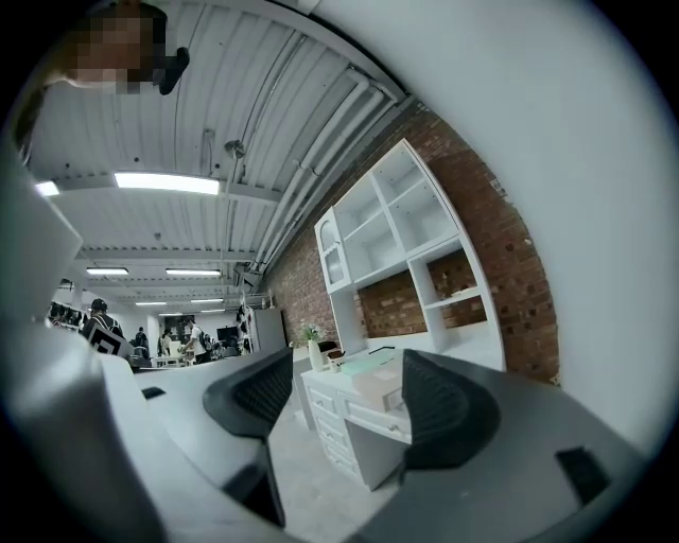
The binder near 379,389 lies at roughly 0.43 m from the camera.
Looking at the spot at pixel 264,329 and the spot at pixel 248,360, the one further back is the spot at pixel 264,329.
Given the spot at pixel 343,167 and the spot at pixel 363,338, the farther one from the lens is the spot at pixel 343,167.
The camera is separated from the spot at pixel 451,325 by 0.84 m.
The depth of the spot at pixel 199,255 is 2.67 m.
